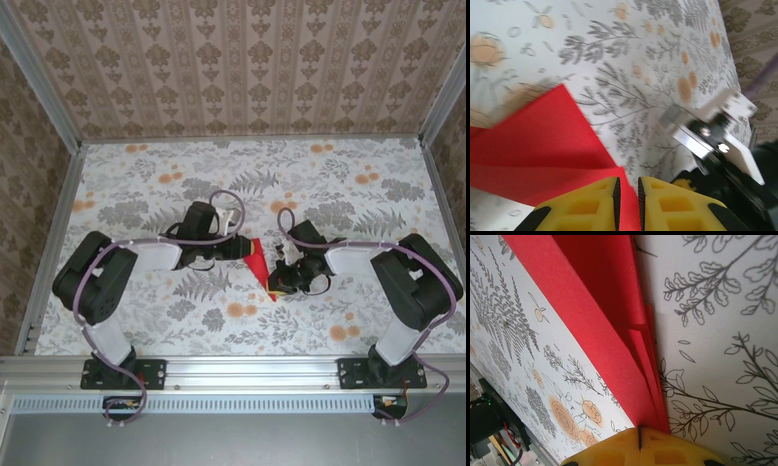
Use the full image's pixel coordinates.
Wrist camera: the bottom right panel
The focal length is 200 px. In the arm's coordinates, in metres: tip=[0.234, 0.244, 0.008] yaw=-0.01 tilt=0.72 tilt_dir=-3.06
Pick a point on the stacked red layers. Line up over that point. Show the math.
Stacked red layers: at (600, 302)
Where the gripper would land: (643, 434)
Gap right in the image ≈ -0.010 m
Gap up in the image ≈ 0.061 m
Image right, in the arm's axes = (cos(yaw), sin(yaw)) = (cos(-0.01), sin(-0.01)) = (1.000, -0.010)
Image up, in the arm's axes = (-sin(yaw), cos(yaw)) = (0.010, 1.000)
Move = gap right × image right + gap up × image up = -0.010 × (1.000, -0.010) + 0.061 × (0.010, 1.000) = (-0.009, 0.061) m
New position = tip + move = (0.234, 0.244) + (-0.009, 0.061) = (0.225, 0.305) m
Distance to move = √((-0.009)² + 0.061²) = 0.062 m
Lined up before moving (within 0.02 m)? 0.062 ≥ 0.02, so no
